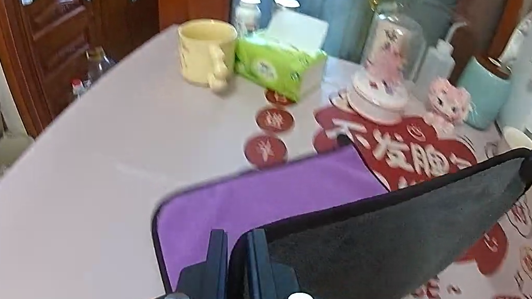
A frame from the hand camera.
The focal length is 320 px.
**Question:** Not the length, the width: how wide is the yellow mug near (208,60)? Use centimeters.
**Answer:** 8.9 cm.

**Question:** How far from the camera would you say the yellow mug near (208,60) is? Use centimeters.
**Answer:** 46.7 cm.

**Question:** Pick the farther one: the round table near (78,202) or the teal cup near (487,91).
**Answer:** The teal cup.

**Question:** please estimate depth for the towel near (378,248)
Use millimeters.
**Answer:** 134 mm.

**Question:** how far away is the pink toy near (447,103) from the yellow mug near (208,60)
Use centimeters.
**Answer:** 42.2 cm.

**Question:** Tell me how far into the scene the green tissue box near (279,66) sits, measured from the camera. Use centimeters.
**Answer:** 47.9 cm.

